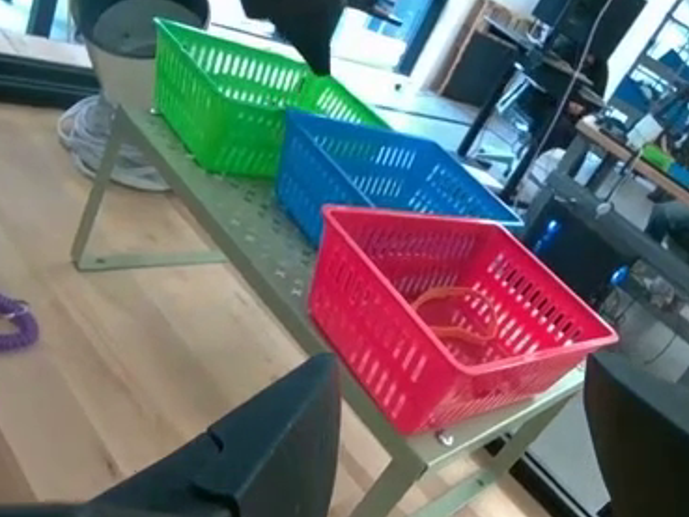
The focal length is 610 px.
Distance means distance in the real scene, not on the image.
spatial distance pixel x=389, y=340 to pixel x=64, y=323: 0.272 meters
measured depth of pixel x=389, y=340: 0.267 meters
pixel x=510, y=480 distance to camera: 0.495 meters
